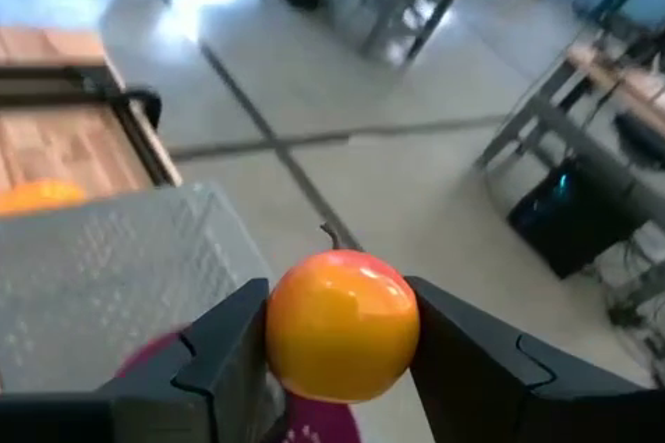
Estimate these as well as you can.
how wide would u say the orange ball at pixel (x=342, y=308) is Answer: roughly 3.0 cm
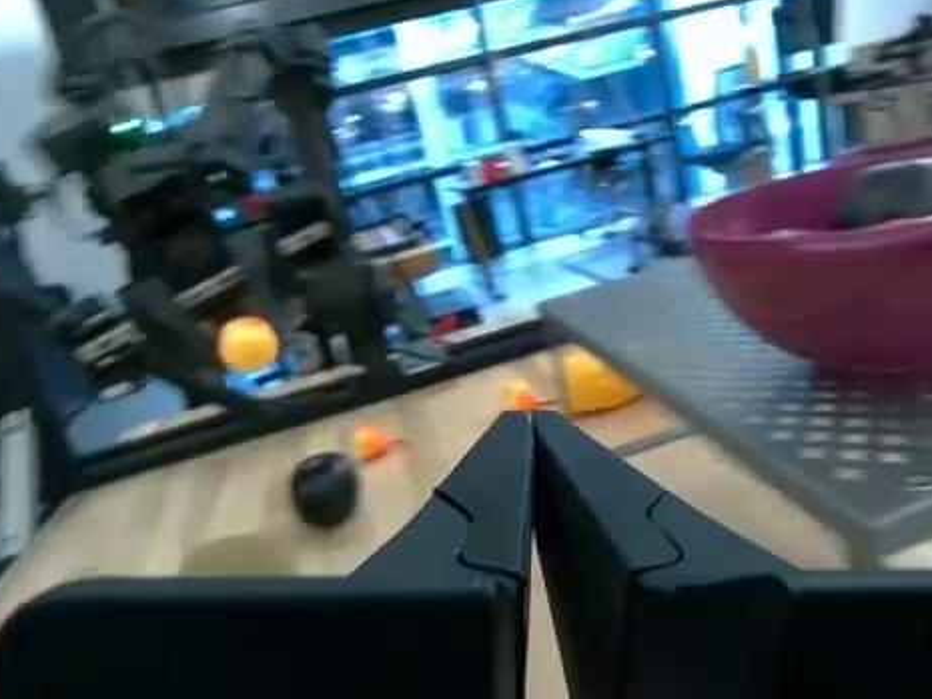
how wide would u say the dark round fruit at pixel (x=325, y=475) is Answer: roughly 5.1 cm
